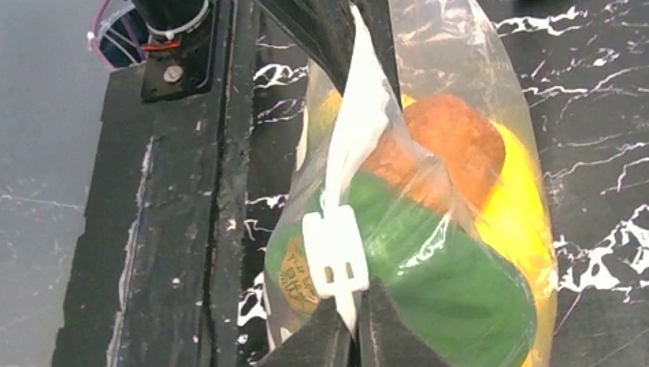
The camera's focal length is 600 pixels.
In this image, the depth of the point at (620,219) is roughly 37 cm.
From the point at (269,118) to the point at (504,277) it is 37 cm.
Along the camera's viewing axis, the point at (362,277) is 13 cm out.
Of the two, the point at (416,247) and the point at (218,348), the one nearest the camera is the point at (416,247).
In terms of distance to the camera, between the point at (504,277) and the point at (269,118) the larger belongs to the point at (269,118).
